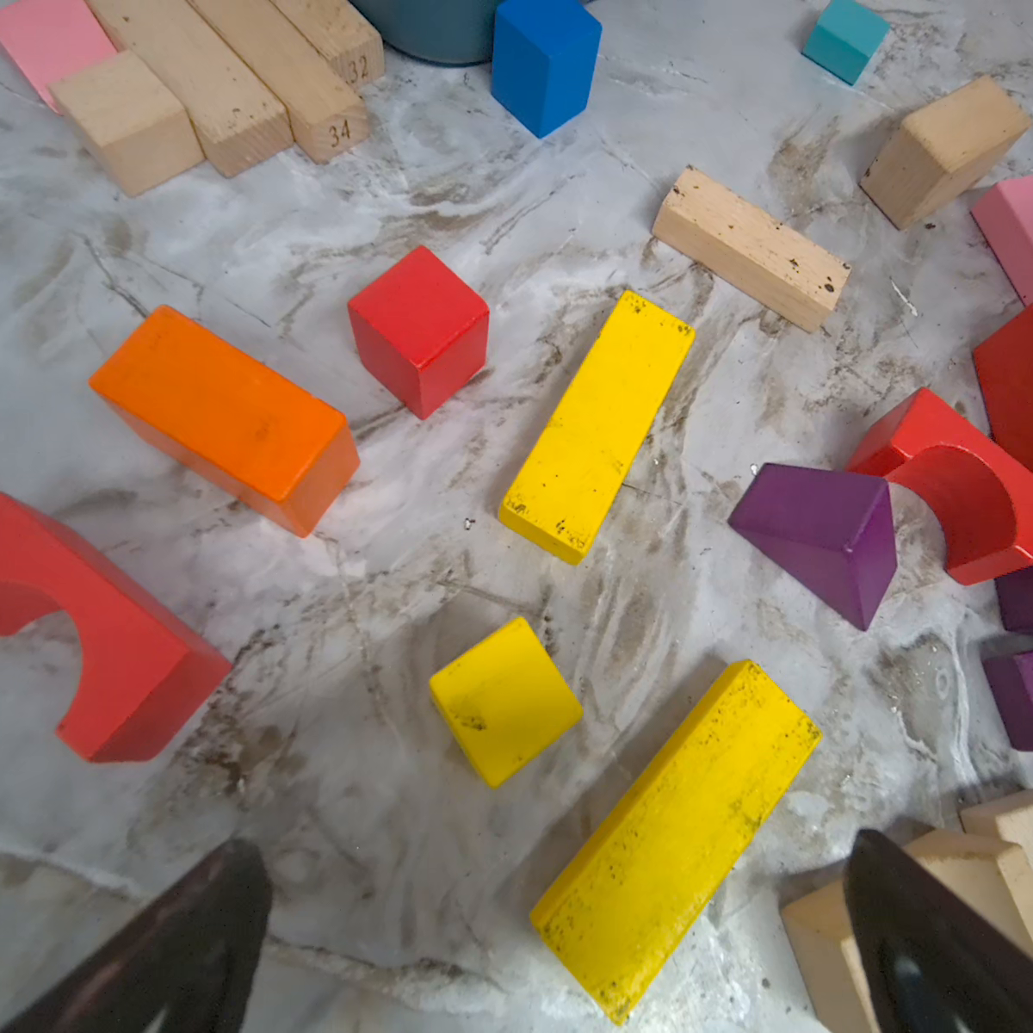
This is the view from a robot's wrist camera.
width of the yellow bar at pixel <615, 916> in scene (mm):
32
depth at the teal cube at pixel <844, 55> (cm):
26.4
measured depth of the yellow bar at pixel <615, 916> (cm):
14.1
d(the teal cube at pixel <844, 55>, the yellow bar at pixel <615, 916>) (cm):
33.7
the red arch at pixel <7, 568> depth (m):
0.128
